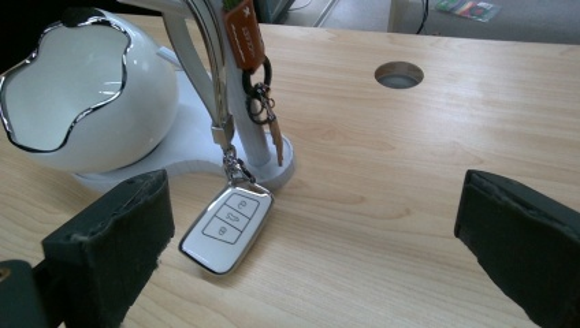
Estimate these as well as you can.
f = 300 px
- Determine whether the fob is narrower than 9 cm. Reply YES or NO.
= YES.
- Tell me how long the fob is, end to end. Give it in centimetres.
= 6.4
